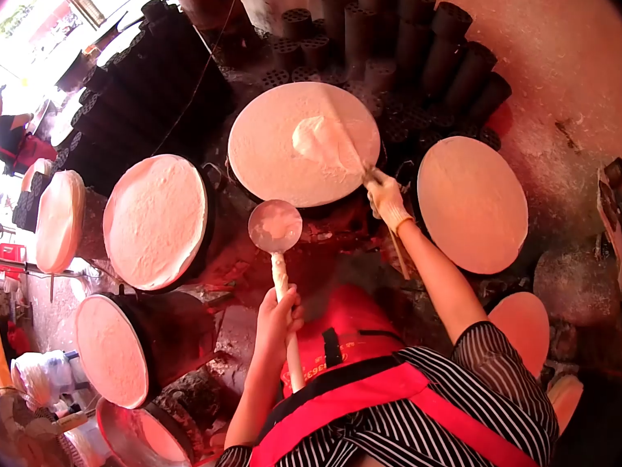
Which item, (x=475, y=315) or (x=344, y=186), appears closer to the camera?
(x=475, y=315)

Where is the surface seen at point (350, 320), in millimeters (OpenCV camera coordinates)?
(94, 207, 571)

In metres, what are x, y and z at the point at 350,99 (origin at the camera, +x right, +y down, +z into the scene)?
(0.107, -0.361, 0.601)

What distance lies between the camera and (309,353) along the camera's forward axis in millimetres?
491

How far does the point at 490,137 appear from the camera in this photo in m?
0.693

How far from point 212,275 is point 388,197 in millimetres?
572

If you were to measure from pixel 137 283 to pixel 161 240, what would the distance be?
0.474 feet

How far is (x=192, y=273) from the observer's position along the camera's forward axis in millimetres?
576

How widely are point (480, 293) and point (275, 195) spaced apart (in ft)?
2.255

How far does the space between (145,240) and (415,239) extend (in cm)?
64.2

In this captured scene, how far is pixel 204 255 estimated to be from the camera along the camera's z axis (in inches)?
23.18

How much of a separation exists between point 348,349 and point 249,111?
24.80 inches

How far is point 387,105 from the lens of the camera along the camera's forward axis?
27.82 inches

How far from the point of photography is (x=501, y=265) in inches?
19.95

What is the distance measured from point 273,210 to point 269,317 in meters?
0.200

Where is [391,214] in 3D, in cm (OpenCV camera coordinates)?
(15.2, -3.6, 45.6)

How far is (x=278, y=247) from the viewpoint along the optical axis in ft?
1.521

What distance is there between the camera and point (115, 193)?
1.973 feet

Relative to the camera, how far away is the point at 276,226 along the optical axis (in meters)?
0.468
